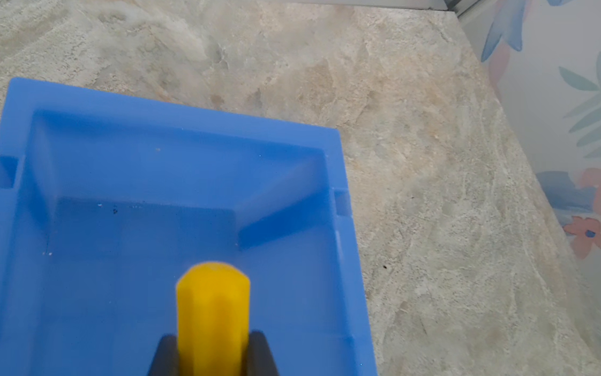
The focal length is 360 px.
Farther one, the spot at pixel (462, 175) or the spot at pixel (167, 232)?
the spot at pixel (462, 175)

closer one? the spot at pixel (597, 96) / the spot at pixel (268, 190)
the spot at pixel (268, 190)

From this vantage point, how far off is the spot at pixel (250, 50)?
~31.7 centimeters

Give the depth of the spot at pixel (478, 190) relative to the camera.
~42.1 centimeters

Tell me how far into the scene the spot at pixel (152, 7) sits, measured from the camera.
~27.6 centimeters

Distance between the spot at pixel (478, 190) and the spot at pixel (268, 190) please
~27.5 centimeters

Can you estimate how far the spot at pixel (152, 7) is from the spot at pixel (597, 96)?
~50.1 centimeters

